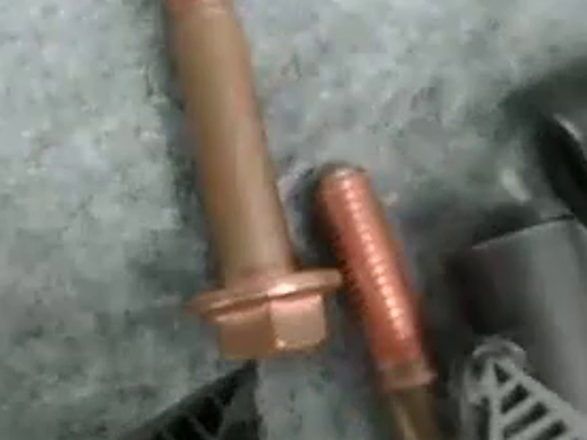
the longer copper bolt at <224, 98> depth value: 12.4 centimeters
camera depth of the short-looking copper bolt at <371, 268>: 12.2 centimeters
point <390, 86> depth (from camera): 13.2 centimeters
